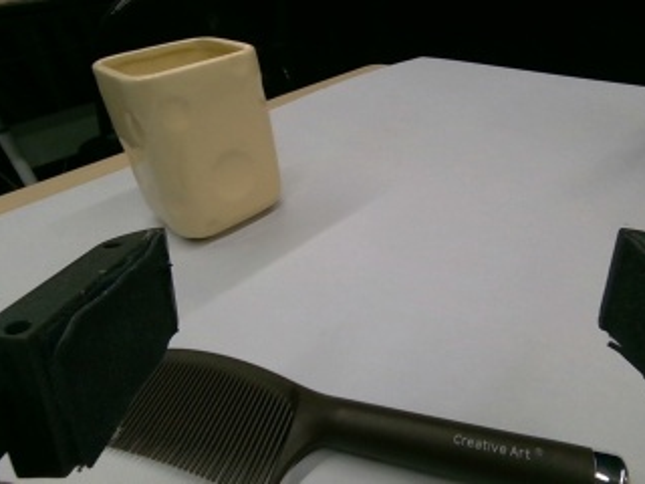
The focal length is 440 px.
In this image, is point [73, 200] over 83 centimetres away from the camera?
No.
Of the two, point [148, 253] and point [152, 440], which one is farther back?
Point [152, 440], I'd say.
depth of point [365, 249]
The depth is 27.4 centimetres.
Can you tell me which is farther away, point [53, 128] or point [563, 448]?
That would be point [53, 128].
